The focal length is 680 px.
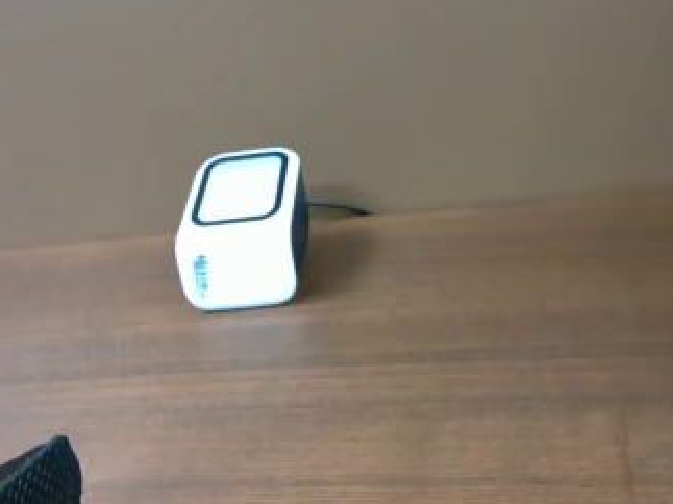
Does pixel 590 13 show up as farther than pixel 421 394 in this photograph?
Yes

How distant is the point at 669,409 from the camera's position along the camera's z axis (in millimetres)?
346

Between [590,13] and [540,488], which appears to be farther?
[590,13]

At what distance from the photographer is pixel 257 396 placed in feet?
1.41

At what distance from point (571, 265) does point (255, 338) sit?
24.0cm

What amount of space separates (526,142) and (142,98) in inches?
13.85

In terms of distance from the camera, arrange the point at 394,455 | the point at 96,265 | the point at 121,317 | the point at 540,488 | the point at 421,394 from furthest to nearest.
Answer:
the point at 96,265
the point at 121,317
the point at 421,394
the point at 394,455
the point at 540,488

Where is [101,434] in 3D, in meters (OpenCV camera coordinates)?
(-0.140, 0.110, 0.427)

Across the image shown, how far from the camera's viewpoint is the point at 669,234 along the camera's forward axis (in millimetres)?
510

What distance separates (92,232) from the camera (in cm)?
71.6

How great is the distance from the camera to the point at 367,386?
0.42 metres

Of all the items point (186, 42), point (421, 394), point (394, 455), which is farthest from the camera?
point (186, 42)

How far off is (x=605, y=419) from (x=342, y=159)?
35.7 cm

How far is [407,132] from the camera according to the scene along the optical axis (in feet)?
1.99

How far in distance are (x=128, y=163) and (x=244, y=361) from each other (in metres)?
0.29

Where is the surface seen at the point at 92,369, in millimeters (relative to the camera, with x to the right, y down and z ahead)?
(-169, 82, 496)

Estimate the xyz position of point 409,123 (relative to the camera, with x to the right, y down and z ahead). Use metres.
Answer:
(0.067, -0.115, 0.601)

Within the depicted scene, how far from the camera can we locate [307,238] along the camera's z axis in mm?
573

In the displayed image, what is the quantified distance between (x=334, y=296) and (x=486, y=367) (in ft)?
0.49

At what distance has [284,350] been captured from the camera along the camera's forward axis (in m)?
0.47

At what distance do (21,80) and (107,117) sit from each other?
8.3cm

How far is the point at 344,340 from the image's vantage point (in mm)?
466

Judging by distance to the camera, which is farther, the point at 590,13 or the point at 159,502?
the point at 590,13
